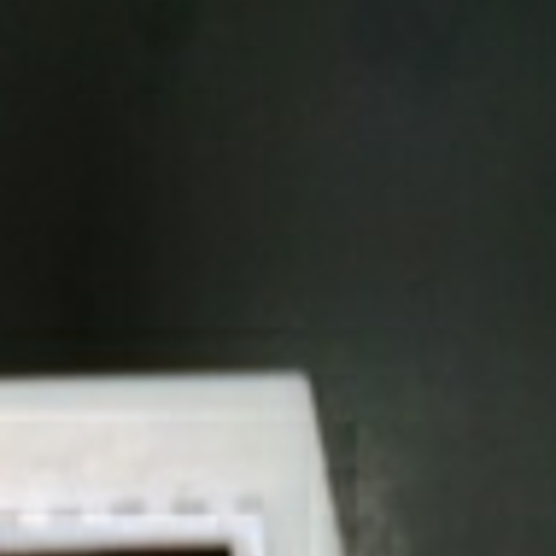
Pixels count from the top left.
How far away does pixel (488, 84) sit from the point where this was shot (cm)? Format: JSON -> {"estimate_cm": 12.9}
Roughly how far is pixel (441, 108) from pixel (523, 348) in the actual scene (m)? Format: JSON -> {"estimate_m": 0.025}
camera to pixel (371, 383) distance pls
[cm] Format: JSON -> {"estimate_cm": 13.7}
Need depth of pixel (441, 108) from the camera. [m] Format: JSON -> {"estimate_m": 0.129}
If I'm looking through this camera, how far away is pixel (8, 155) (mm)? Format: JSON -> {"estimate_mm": 124}
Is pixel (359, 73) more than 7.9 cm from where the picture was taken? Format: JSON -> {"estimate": true}
